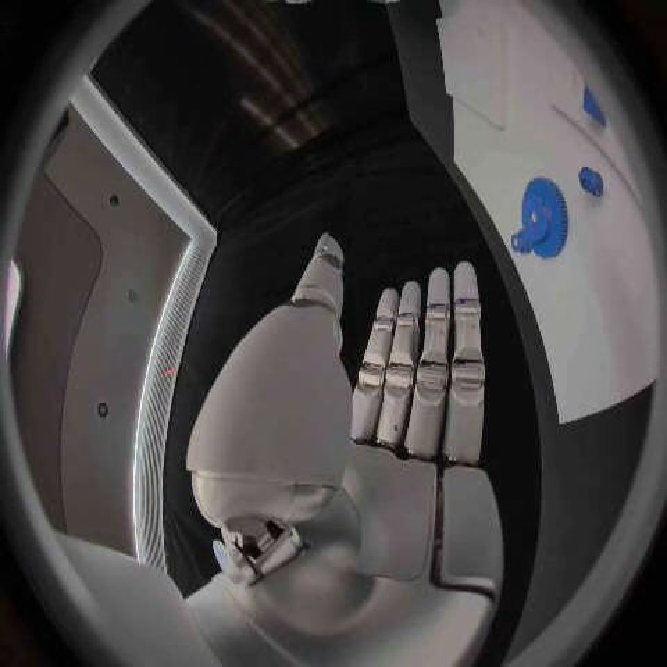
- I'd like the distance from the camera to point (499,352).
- About 49.3 cm from the camera.
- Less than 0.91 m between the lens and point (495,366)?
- yes
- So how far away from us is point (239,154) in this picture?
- Somewhere near 104.1 cm.
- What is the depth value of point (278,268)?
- About 102.1 cm.
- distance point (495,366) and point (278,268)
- Roughly 107.9 cm in a straight line.
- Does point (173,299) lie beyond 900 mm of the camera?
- yes
